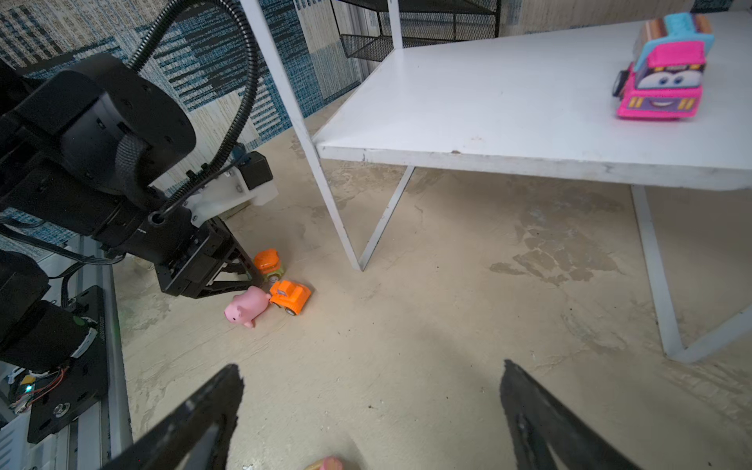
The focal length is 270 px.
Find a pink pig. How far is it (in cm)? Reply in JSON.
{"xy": [249, 304], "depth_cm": 30.2}
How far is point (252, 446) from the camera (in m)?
0.231
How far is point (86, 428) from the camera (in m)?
0.274
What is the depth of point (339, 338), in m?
0.276
